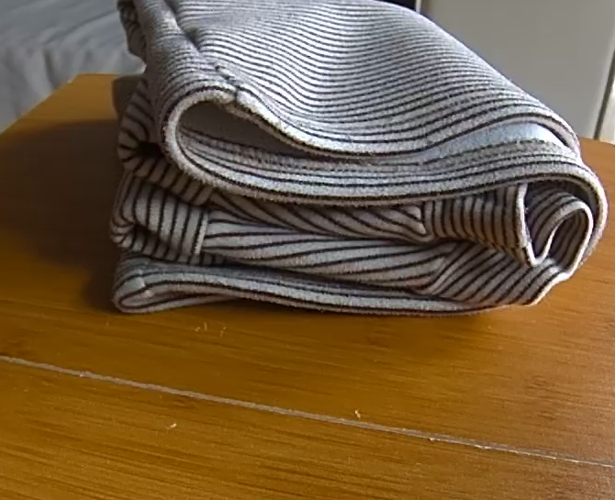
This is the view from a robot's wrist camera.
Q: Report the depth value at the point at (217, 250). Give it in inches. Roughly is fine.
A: Approx. 8 in.
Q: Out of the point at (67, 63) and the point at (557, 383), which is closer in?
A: The point at (557, 383).
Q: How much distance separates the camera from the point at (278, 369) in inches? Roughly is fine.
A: Approx. 8 in.
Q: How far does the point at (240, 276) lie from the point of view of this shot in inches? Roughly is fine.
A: Approx. 8 in.
